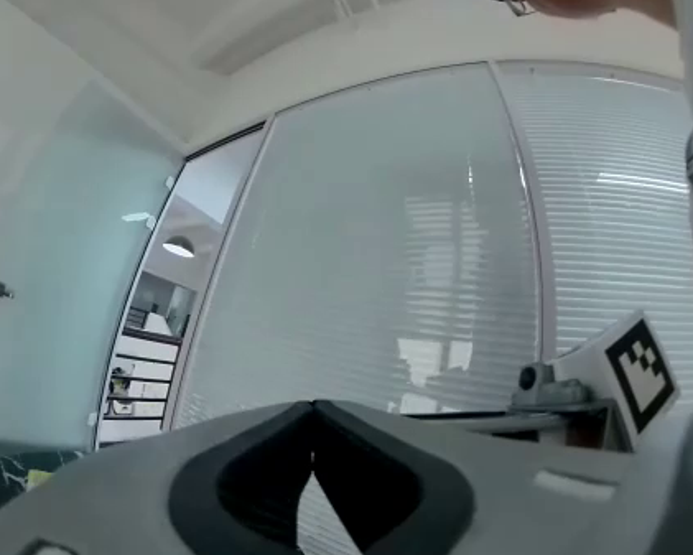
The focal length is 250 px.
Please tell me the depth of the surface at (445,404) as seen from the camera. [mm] ~516 mm
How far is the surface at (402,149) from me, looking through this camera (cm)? ~82.1 cm
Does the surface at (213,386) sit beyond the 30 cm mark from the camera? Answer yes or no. yes
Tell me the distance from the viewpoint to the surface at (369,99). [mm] ~990 mm
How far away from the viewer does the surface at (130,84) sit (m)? ~1.144 m
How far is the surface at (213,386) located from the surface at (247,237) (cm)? ~58.4 cm
